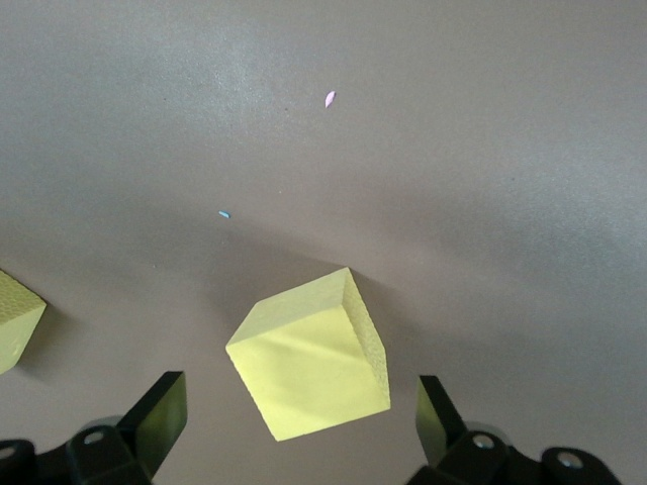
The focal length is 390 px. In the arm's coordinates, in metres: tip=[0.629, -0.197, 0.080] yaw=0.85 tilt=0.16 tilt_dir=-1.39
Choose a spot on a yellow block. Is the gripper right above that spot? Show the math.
Yellow block: pixel (306, 351)
Spot straight below the gripper: (310, 362)
Gap right in the image: about -0.002 m
Gap up in the image: about 0.006 m
Image right, in the arm's axes = (cos(yaw), sin(yaw)) = (cos(0.85), sin(0.85)) = (0.660, 0.751)
Image up, in the arm's axes = (-sin(yaw), cos(yaw)) = (-0.751, 0.660)
Move = gap right * image right + gap up * image up = -0.002 * (0.660, 0.751) + 0.006 * (-0.751, 0.660) = (-0.006, 0.002) m
Target = tip + move = (0.629, -0.197) + (-0.006, 0.002) = (0.623, -0.195) m
Length of the move = sqrt((-0.006)^2 + 0.002^2) = 0.006 m
Lined up (within 0.02 m)? 0.006 < 0.02, so yes
